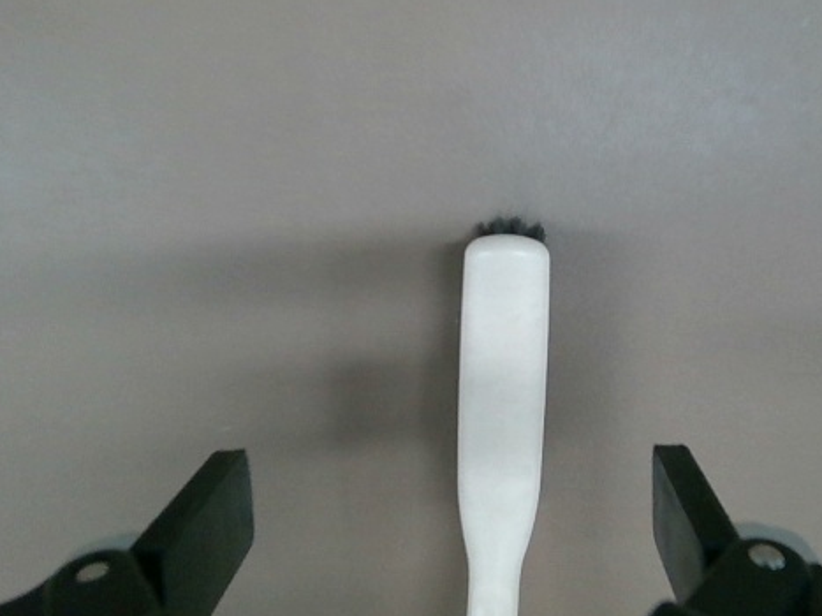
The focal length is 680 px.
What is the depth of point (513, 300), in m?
0.300
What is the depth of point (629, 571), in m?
0.353
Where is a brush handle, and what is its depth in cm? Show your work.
Location: (502, 382)
Opposite edges: (459, 431), (542, 433)
Apparent size = √((542 − 459)² + (433 − 431)²) = 83 px
Actual size ≈ 3.7 cm
Distance = focal length × actual size ÷ apparent size = 680 × 3.7 ÷ 83 = 30.3 cm
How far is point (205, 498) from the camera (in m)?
0.126
